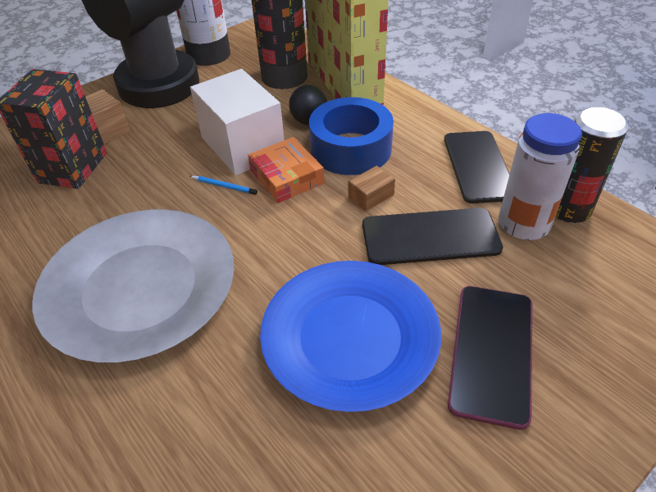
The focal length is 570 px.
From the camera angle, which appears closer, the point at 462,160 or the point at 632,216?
the point at 632,216

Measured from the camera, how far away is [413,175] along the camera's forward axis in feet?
2.498

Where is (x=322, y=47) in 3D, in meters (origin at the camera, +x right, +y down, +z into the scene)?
(-0.008, -0.306, 0.878)

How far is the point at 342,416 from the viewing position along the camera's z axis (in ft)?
1.735

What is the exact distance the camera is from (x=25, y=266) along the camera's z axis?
2.200ft

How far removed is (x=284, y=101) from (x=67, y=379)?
52.2 cm

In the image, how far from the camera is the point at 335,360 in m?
0.566

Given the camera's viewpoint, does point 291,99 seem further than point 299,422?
Yes

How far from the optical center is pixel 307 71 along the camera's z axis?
0.951 meters

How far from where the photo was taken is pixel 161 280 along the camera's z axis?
0.644 metres

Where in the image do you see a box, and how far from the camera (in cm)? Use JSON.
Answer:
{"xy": [237, 117], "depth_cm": 71.7}

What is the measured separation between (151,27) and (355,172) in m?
0.371

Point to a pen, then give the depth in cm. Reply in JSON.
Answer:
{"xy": [225, 184], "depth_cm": 75.0}

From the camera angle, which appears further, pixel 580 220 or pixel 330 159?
pixel 330 159

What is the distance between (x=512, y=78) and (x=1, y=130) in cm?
196.2

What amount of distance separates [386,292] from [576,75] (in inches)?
81.06

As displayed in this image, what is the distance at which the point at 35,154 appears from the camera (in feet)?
2.400

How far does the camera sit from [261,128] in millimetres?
746

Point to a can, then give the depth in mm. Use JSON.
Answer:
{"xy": [592, 162], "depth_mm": 619}

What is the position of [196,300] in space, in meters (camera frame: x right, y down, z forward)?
(-0.142, 0.059, 0.617)
